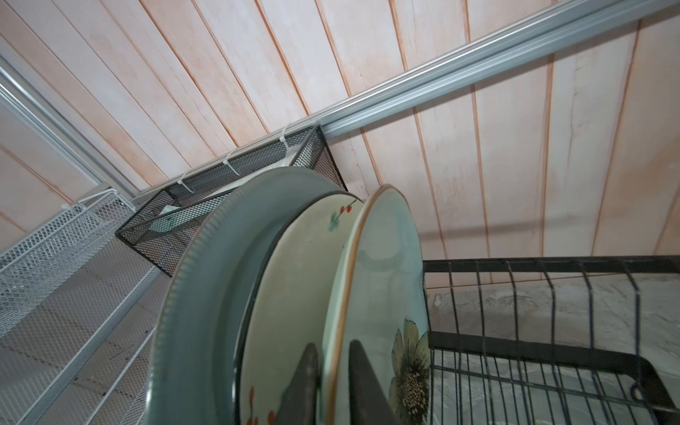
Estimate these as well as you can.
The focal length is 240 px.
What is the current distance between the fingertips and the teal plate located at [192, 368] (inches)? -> 2.2 inches
